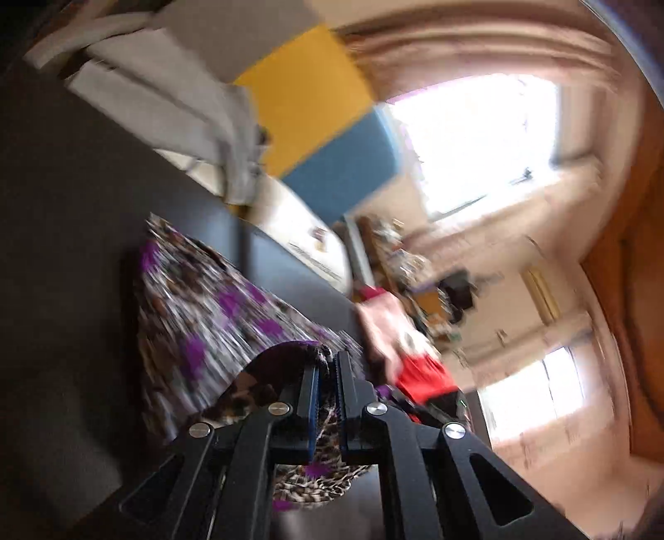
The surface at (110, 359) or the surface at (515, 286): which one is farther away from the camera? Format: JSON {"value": "surface at (515, 286)"}
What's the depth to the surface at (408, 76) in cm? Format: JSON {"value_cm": 68}
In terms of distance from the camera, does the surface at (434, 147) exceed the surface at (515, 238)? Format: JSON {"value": false}
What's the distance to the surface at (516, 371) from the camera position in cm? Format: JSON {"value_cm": 252}
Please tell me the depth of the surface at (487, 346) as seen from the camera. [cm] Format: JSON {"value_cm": 283}
